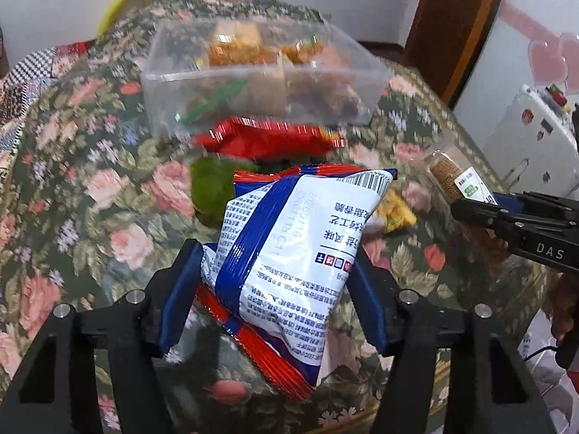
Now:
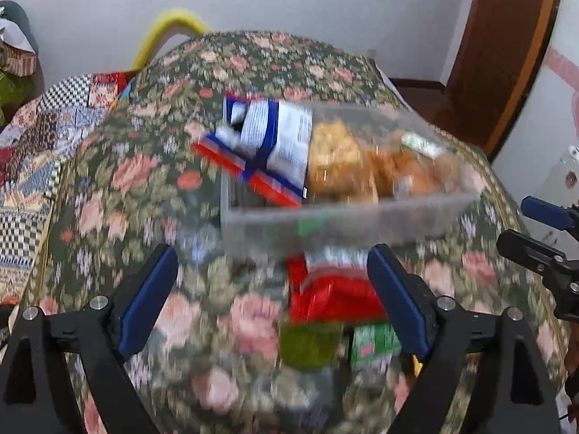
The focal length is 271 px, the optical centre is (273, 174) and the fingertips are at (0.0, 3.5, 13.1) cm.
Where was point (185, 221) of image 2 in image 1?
[123, 116]
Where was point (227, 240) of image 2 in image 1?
[152, 117]
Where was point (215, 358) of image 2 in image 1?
[134, 214]
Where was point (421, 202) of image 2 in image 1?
[323, 69]
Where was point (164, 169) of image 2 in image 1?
[111, 84]
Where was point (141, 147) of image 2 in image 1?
[93, 75]
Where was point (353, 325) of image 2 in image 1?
[264, 170]
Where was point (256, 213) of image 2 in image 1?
[171, 73]
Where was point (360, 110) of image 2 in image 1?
[284, 24]
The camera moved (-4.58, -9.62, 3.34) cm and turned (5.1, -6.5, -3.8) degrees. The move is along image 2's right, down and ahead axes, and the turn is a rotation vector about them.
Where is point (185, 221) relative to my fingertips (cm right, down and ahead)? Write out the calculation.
In image 1: (123, 116)
Lens distortion: too large to triangulate
Depth by eye: about 25.2 cm
Right of the camera: about -8.6 cm
Down from the camera: about 4.6 cm
Offset = (right, down, depth) - fingertips = (-8.6, 4.6, 25.2) - (0.0, 3.5, 13.1) = (-8.6, 1.1, 12.1) cm
Between the fingers? no
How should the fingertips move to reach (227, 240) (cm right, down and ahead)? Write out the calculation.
In image 1: (152, 117)
Lens distortion: too large to triangulate
Depth by eye: about 19.7 cm
Right of the camera: about -3.5 cm
Down from the camera: about 5.0 cm
Offset = (right, down, depth) - fingertips = (-3.5, 5.0, 19.7) - (0.0, 3.5, 13.1) = (-3.5, 1.5, 6.6) cm
Between the fingers? no
